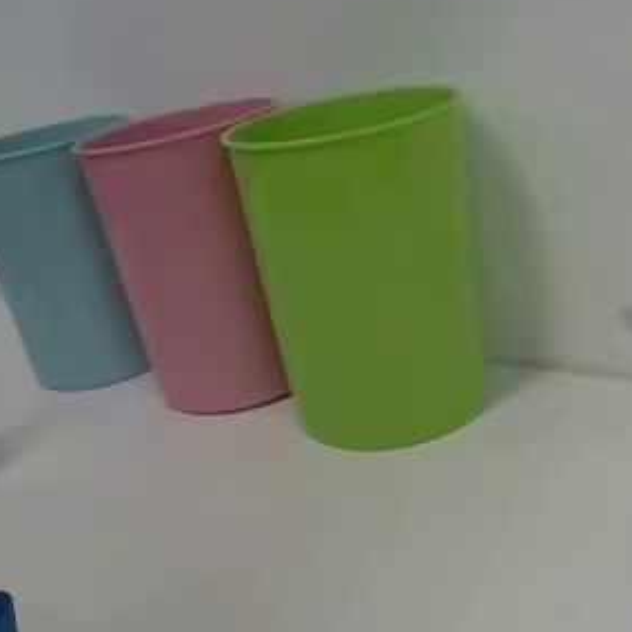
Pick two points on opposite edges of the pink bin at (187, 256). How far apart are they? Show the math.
Physical span ~ 25.1 cm
Edge pixels: (174, 114), (234, 412)
Apparent span = sqrt((234 - 174)**2 + (412 - 114)**2) = 304 px
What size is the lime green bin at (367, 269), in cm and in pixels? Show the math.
Physical span ~ 25.5 cm
Edge pixels: (338, 97), (408, 447)
Apparent span = sqrt((408 - 338)**2 + (447 - 97)**2) = 357 px
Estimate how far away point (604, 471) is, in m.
0.512
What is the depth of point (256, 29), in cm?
66.4
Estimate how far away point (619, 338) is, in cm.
59.9
